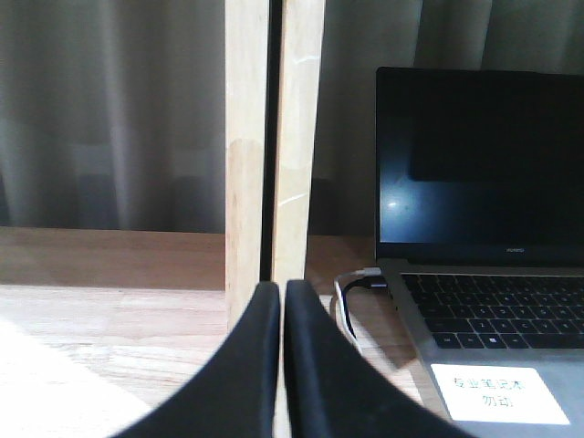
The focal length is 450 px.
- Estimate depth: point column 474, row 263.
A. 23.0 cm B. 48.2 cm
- B. 48.2 cm
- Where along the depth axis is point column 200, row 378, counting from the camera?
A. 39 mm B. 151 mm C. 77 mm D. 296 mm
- C. 77 mm
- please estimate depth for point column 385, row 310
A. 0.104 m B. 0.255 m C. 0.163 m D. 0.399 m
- D. 0.399 m
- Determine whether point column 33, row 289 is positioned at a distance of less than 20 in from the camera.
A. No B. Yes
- B. Yes
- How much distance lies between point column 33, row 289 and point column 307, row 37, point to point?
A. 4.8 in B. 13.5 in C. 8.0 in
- B. 13.5 in
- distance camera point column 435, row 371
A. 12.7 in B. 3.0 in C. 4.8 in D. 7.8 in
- A. 12.7 in
